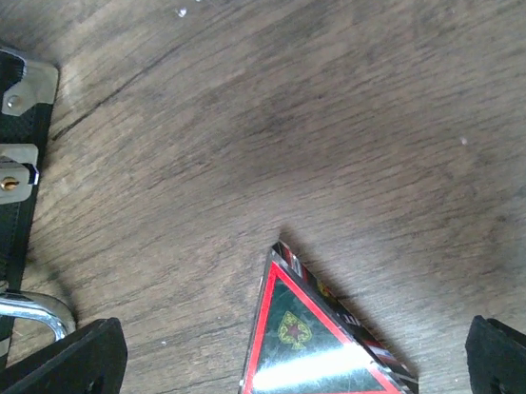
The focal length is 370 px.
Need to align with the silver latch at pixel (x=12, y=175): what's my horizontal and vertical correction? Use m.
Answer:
Left 0.110m; up 0.023m
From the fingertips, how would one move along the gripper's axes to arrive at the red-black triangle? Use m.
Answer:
Right 0.008m; down 0.029m; forward 0.019m
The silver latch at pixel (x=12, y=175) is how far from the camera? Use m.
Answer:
0.142m
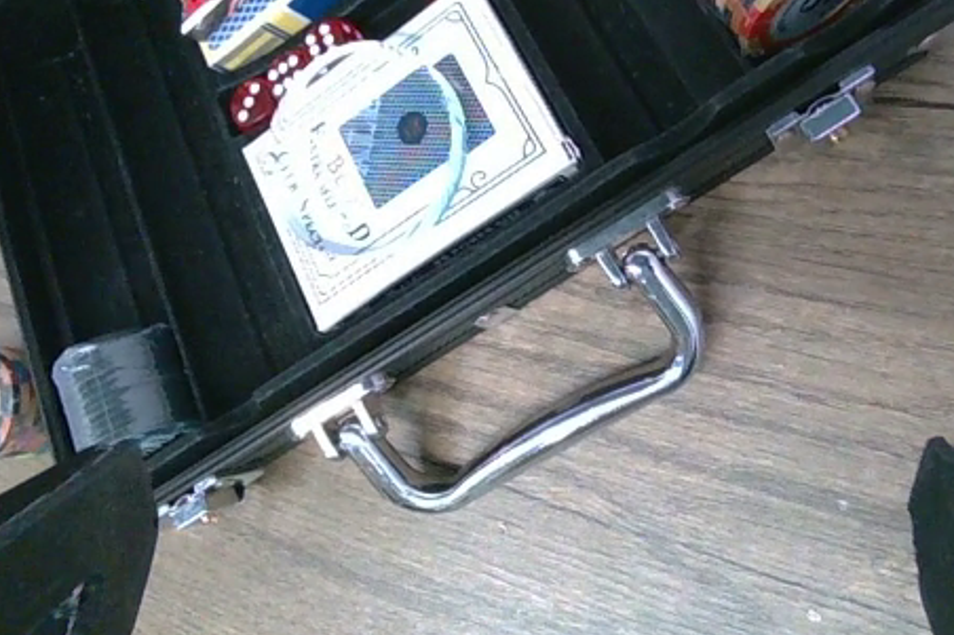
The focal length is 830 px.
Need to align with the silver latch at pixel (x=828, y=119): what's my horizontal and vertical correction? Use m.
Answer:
Right 0.068m; up 0.009m
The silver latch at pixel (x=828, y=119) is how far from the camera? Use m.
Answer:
0.187m
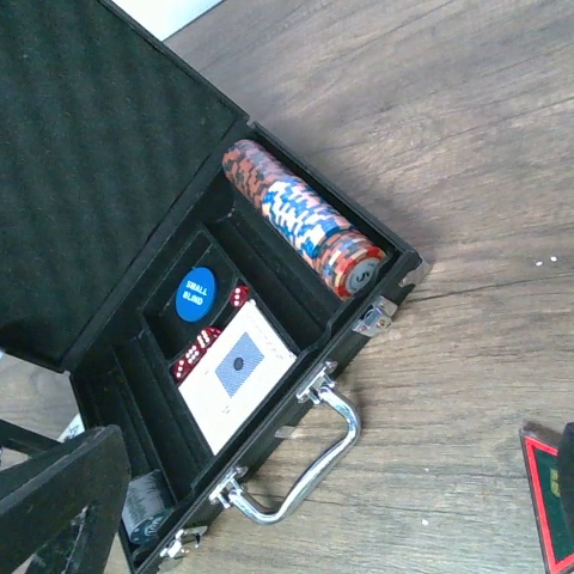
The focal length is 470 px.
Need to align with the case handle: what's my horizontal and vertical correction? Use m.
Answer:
Left 0.069m; down 0.172m
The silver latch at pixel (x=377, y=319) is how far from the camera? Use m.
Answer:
0.282m
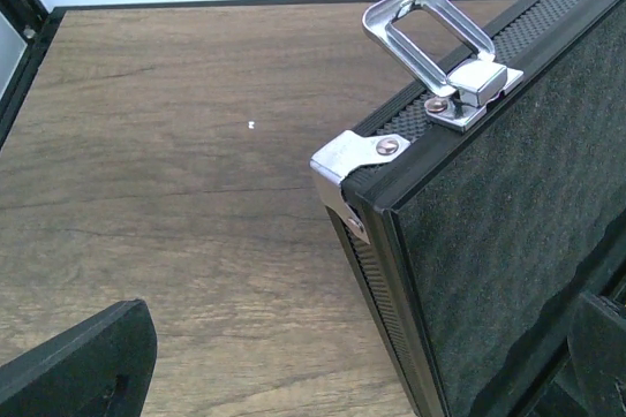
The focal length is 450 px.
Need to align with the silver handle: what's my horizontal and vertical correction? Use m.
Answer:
Right 0.005m; up 0.055m
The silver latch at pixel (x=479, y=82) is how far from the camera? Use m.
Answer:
0.111m
